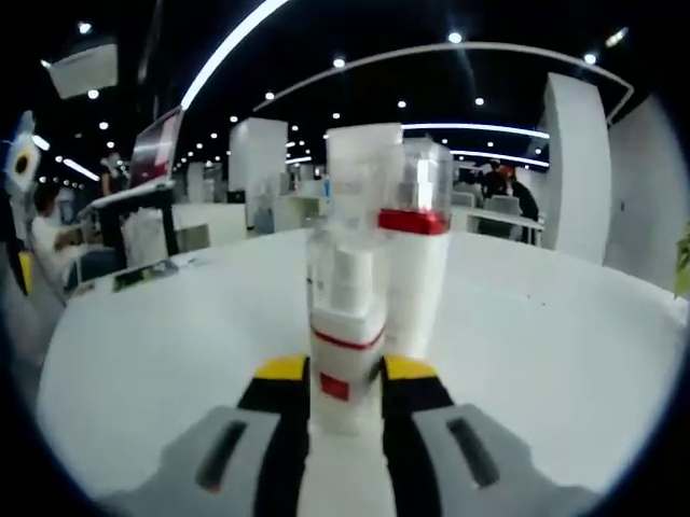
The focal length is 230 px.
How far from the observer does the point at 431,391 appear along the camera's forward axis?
68mm

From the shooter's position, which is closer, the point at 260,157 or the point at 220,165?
the point at 260,157

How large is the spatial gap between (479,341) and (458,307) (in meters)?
0.07

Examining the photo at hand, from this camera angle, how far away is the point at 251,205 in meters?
4.22

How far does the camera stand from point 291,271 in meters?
0.38

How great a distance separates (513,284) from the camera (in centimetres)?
32.1

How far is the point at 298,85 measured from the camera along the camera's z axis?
2870 millimetres

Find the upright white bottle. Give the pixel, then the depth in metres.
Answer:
(345, 355), 0.089 metres

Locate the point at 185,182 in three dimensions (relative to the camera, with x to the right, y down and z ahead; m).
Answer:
(-3.950, -1.841, 4.361)

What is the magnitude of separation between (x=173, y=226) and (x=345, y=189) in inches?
31.25

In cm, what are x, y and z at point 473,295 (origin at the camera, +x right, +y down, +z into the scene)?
(19.0, 5.8, 29.2)

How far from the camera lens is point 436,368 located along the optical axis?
164 mm

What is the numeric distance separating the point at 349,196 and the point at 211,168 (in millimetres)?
6125

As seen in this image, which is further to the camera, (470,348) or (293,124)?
(293,124)

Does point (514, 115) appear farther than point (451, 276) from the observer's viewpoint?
Yes

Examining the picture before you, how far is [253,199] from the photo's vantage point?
4.22 metres

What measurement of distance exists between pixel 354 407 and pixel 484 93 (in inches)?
169.89

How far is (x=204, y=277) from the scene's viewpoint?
33.6cm
